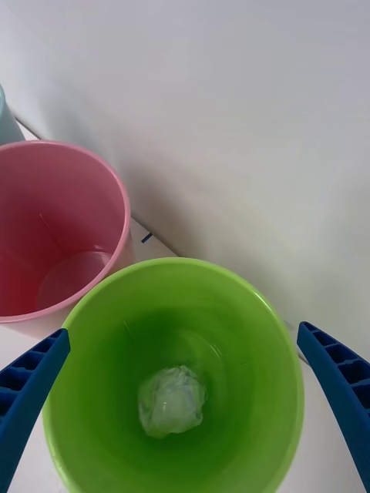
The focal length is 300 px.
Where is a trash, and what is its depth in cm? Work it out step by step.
Location: (171, 400)
Edge pixels: (138, 409), (205, 393)
Span in the image = sqrt((205 - 138)**2 + (409 - 393)**2) = 69 px
Real span ~ 7.7 cm
Distance from the camera = focal length * real span / span in the image = 300 * 7.7 / 69 = 33.5 cm
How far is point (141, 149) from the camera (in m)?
0.35
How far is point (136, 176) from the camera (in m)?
0.40
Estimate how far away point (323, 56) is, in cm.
16.8
